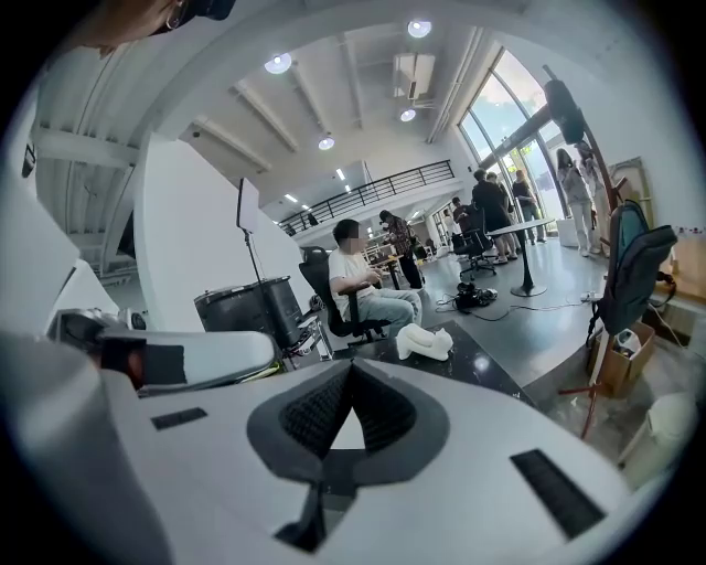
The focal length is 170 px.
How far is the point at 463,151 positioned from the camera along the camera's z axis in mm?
4166

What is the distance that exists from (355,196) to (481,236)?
199.12 inches

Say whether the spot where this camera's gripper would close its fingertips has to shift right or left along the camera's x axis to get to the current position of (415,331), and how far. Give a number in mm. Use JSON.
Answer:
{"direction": "right", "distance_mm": 198}

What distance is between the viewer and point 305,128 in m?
4.653

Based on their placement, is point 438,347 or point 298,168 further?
point 298,168

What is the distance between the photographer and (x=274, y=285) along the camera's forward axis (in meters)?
2.035

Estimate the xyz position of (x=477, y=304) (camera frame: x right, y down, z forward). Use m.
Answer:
(1.379, 0.269, 1.581)

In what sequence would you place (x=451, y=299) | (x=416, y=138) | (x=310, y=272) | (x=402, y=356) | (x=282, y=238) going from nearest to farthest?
(x=402, y=356) < (x=310, y=272) < (x=451, y=299) < (x=282, y=238) < (x=416, y=138)

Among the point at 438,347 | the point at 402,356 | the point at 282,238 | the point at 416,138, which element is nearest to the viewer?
the point at 438,347

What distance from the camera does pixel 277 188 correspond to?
239.28 inches

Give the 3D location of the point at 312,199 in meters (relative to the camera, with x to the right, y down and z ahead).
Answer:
(-1.728, -3.530, 6.788)

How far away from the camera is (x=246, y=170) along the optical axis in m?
5.001

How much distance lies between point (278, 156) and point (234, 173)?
5.947 ft

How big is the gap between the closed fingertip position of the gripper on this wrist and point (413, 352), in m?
0.453

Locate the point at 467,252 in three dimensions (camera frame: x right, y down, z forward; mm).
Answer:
(1971, -473, 2511)

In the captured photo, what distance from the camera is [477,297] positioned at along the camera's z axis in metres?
1.589

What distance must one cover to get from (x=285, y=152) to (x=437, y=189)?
19.477 feet

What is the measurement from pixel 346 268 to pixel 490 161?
596.8cm

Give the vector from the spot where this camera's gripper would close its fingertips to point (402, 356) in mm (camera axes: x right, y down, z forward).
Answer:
(157, 180, 359)

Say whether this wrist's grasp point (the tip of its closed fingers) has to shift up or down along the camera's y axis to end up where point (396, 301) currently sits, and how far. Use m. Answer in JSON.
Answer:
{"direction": "down", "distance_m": 0.099}

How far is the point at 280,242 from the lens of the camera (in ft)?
12.670

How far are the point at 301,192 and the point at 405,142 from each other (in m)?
4.700

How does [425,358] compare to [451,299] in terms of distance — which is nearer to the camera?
[425,358]

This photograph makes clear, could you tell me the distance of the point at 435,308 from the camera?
2.001 m

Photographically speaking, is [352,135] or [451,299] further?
[352,135]

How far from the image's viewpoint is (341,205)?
619.9cm

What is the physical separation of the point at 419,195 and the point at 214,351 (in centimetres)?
672.8
